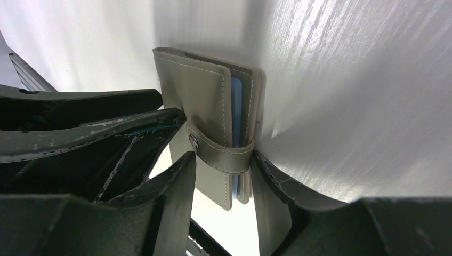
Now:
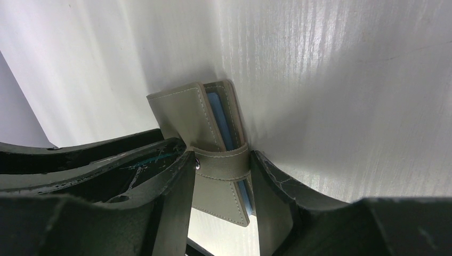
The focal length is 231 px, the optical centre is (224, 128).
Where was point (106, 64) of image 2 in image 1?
out of view
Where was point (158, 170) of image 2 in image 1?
[156, 140]
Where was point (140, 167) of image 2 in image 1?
[136, 136]
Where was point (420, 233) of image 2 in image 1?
on the gripper
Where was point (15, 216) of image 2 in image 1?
on the gripper
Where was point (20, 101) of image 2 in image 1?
out of view
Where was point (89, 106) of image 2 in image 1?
[70, 26]
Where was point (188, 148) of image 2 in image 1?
[188, 125]
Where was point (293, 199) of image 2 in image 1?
on the gripper
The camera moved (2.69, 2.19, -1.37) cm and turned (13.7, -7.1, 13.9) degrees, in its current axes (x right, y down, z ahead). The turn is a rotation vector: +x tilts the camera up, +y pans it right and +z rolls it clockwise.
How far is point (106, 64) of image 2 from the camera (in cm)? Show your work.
In image 1: out of view, so can't triangulate
Depth by eye ≈ 22.7 cm
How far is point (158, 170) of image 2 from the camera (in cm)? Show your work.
In image 1: (156, 140)
Lens distortion: small
Corrected for the turn = (156, 140) rotated by (-13.7, 7.1, -13.9) degrees = (195, 209)
Disparity in y = 209 - 170 = 39 px
Pixels from centre = 209 - 128 = 81 px
Depth = (focal length · move down - pixels from centre · move ahead) / disparity = (231 · 2.19 - 81 · (-1.37)) / 39 = (505.89 - (-110.97)) / 39 = 616.86 / 39 = 15.8 cm
